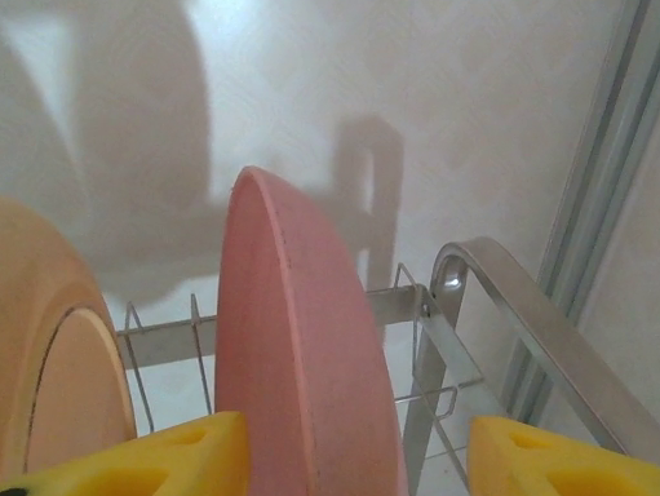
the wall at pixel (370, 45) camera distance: 294 millimetres.
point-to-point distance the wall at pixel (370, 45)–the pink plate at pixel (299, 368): 248 millimetres.
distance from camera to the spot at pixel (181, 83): 277 millimetres.
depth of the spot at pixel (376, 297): 314 millimetres.
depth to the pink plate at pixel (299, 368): 91 millimetres.
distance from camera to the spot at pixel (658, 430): 170 millimetres.
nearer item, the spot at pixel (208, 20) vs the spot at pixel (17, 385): The spot at pixel (17, 385).
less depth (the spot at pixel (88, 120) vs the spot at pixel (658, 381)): The spot at pixel (88, 120).
